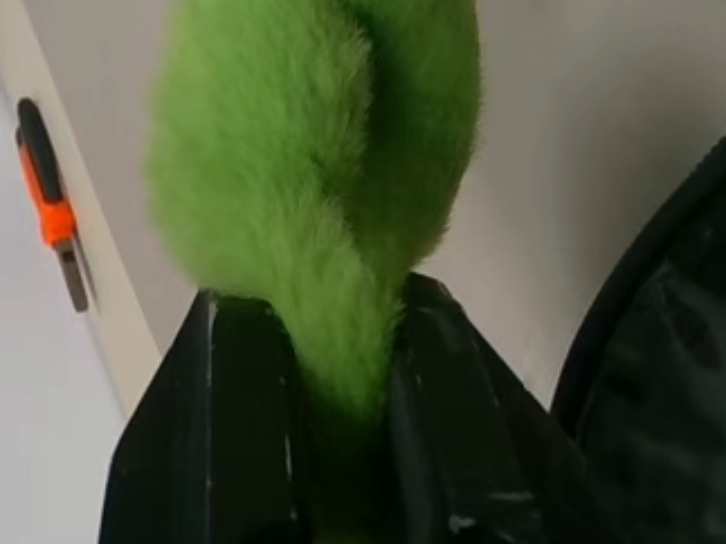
- The point at (333, 153) and the point at (225, 437): distance, in inches? A rough figure will do.
- Looks like 1 inch.
- From this vantage point, how far off is the point at (333, 153), in inches? A rough figure will do.
- The camera is 3 inches from the point at (333, 153).
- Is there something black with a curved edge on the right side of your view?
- Yes, a black object with a curved edge is on the right side.
- Where along the depth axis is the fuzzy green pompom located at (318, 153), counting from the camera, in inches? A rough figure will do.
- Close to 3 inches.
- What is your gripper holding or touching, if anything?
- A fuzzy green object
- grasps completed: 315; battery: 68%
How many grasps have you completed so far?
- 315 grasps
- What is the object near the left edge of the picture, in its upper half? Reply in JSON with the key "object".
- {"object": "utility knife"}
